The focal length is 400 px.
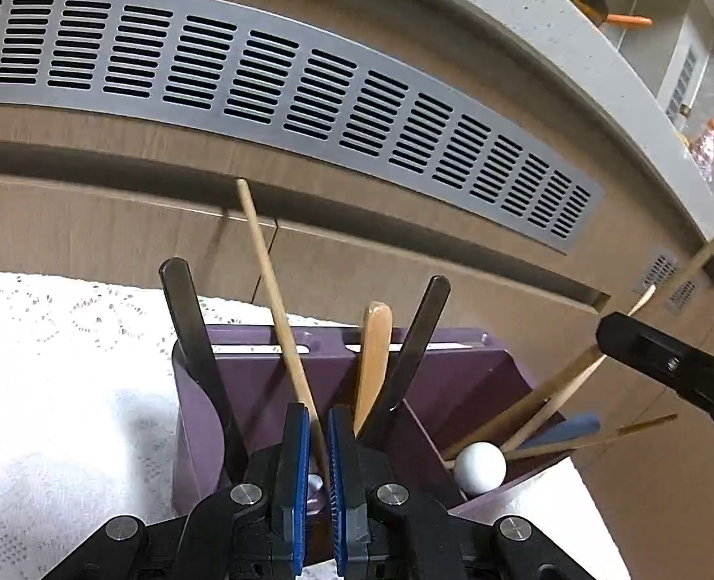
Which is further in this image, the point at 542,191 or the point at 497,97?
the point at 542,191

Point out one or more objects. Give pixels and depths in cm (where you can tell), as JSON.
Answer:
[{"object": "purple utensil holder", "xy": [451, 383], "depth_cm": 21.5}, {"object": "thin wooden stick", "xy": [274, 298]}]

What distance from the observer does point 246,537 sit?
0.225ft

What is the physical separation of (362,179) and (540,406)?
0.599ft

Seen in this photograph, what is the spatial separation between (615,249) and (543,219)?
152 millimetres

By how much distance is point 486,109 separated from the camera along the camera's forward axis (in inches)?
10.21

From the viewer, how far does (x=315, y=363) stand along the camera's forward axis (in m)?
0.157

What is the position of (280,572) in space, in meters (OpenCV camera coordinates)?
(-0.014, 0.056, 0.065)

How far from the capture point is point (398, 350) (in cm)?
17.9

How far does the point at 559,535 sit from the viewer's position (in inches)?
9.91

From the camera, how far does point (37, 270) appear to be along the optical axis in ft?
0.731

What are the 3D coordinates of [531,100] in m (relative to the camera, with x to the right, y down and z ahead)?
(0.137, -0.146, 0.265)

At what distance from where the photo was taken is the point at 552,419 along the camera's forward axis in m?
0.203

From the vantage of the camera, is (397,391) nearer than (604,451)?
Yes

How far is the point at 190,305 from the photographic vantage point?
11.8cm

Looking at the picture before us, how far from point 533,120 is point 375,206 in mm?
148

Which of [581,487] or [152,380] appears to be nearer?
[152,380]

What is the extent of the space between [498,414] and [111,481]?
0.223 metres
